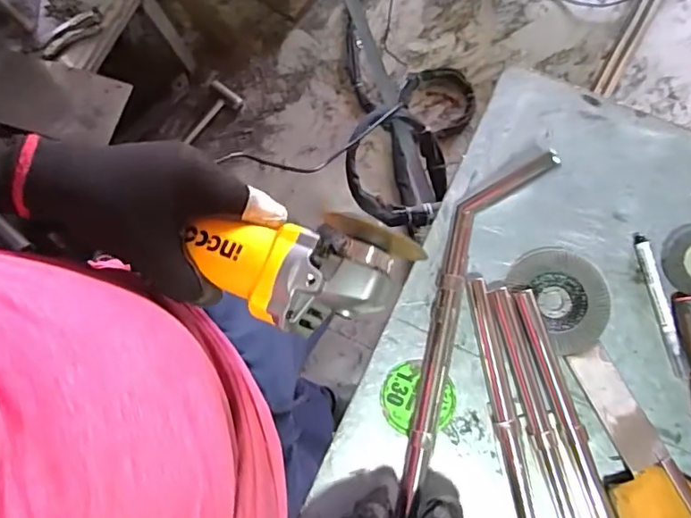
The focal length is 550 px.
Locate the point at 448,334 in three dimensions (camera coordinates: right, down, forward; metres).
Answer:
(0.093, 0.068, 0.492)

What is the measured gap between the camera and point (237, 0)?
5.316 ft

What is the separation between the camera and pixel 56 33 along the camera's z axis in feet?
3.780

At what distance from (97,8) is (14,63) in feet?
0.661

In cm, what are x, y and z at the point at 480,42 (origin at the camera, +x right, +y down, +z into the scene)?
(37.9, -60.8, 152.7)

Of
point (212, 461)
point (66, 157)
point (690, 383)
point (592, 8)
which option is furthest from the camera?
point (592, 8)

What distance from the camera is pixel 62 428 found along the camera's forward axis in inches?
10.55

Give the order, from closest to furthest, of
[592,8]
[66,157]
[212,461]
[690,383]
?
[212,461] < [66,157] < [690,383] < [592,8]

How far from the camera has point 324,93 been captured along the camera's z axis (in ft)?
5.025

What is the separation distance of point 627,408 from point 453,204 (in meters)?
0.239

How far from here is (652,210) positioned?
1.679 feet

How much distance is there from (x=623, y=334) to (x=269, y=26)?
4.622 ft

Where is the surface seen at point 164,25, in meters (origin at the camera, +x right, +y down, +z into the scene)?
(-0.418, -0.541, 1.308)

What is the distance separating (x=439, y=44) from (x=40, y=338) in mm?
1465

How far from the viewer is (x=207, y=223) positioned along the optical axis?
0.422 meters

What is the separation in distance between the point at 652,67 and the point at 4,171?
1.570 meters

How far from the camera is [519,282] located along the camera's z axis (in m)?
0.510

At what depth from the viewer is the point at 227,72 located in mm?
1596

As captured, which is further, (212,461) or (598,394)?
(598,394)

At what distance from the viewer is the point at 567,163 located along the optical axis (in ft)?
1.739

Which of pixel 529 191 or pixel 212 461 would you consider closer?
pixel 212 461

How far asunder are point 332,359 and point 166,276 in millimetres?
1031

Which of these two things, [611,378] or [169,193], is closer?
[169,193]
